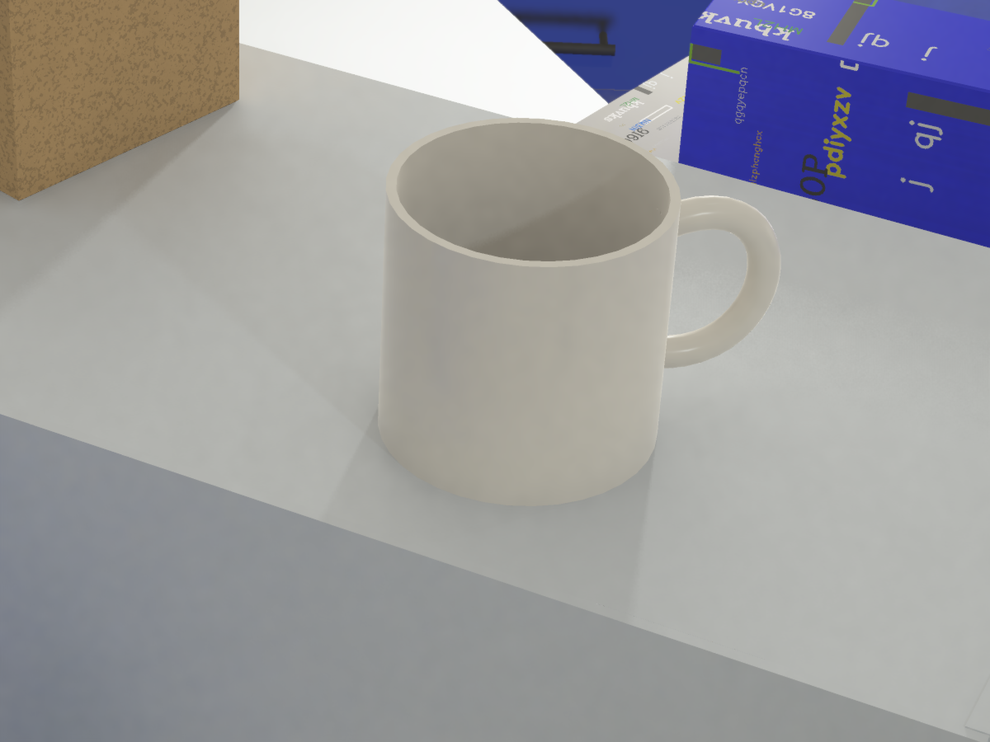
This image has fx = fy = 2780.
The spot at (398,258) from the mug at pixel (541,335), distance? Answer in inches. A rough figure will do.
2
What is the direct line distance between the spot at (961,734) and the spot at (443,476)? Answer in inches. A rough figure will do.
7
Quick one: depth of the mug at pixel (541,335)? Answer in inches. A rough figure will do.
30
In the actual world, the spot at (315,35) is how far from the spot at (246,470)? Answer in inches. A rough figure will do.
33
